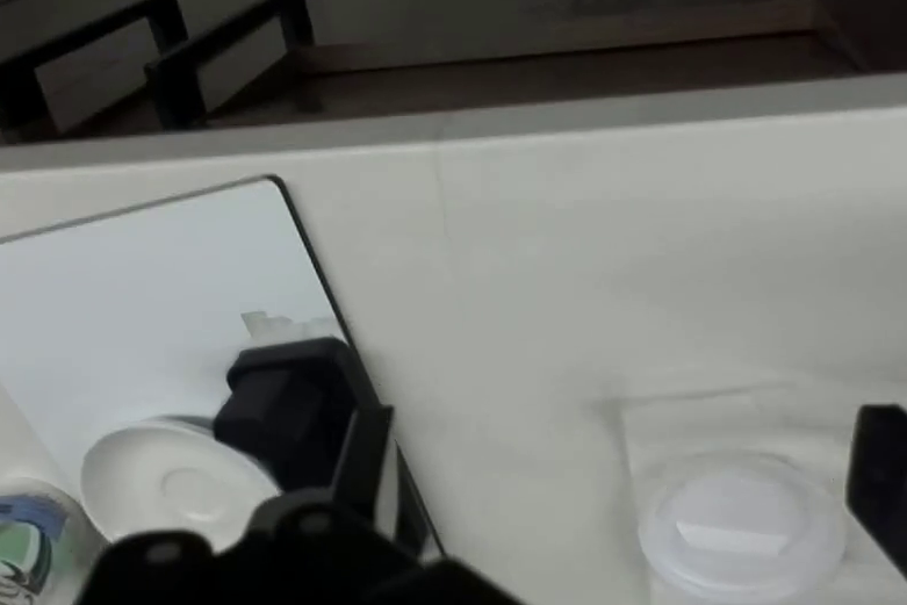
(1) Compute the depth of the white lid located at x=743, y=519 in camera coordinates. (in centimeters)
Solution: It's about 41.5 cm away.
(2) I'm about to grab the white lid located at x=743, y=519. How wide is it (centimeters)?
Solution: 9.7 cm or so.
